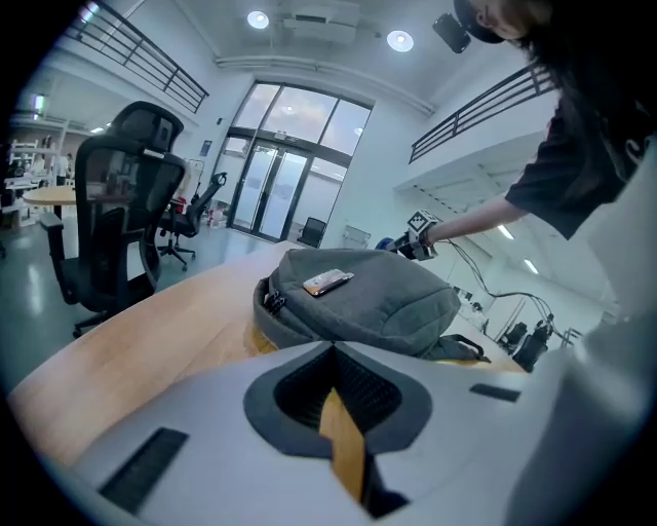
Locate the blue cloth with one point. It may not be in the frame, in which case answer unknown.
unknown
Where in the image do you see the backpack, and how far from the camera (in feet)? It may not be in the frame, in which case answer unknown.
(358, 299), 0.7ft
